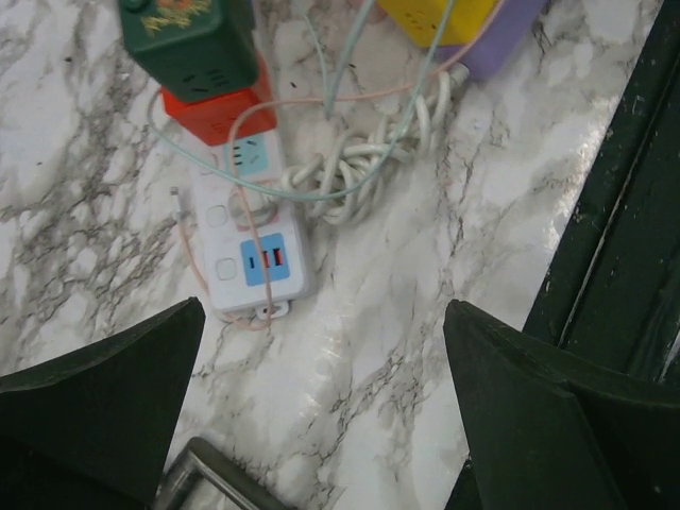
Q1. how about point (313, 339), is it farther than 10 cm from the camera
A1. Yes.

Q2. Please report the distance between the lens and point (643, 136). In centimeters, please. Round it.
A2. 30 cm.

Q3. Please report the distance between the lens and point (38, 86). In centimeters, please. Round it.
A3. 40 cm.

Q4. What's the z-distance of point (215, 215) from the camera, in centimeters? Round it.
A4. 32 cm.

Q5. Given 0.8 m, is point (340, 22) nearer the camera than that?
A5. Yes.

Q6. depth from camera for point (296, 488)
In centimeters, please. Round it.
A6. 32 cm.

